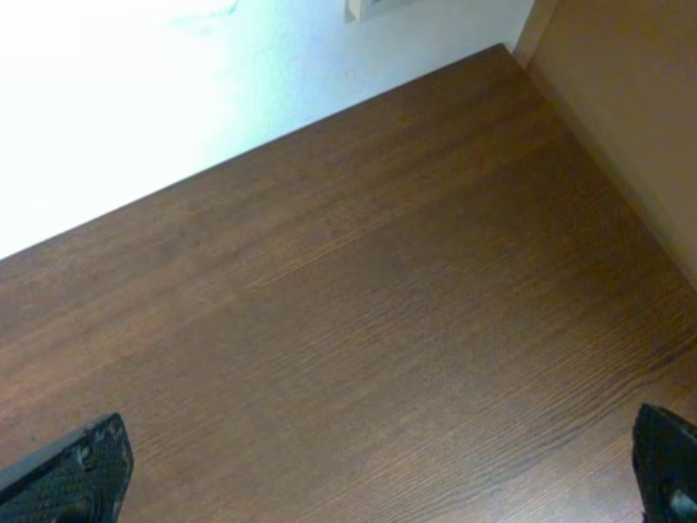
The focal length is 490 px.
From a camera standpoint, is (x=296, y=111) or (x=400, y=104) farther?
(x=400, y=104)

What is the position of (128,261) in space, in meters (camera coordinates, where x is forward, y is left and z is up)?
(0.494, 0.221, 0.000)

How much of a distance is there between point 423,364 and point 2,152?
394 millimetres

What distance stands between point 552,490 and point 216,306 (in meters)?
0.359

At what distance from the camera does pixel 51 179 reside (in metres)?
0.423

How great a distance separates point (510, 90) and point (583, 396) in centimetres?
36.3

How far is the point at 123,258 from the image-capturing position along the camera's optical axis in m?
0.494

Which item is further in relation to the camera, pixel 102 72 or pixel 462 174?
pixel 462 174

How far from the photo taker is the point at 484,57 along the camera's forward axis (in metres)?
0.602

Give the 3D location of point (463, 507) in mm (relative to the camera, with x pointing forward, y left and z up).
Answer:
(429, -103, -219)

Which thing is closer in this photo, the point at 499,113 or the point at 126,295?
the point at 126,295

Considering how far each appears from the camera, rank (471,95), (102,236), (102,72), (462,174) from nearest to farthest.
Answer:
(102,72) → (102,236) → (462,174) → (471,95)

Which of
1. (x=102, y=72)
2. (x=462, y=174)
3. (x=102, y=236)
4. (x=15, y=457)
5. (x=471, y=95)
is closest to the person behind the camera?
(x=102, y=72)

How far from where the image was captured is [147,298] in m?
0.481

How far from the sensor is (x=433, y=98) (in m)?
0.578

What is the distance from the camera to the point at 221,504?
0.422 m

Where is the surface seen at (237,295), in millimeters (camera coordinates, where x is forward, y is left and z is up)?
(486, 109, -34)

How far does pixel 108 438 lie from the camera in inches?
3.26

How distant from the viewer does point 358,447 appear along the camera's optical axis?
442 millimetres

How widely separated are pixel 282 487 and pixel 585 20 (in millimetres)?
580

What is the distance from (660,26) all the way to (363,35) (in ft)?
0.942

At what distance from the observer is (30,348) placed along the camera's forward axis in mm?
461

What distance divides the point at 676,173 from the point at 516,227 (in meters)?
0.174
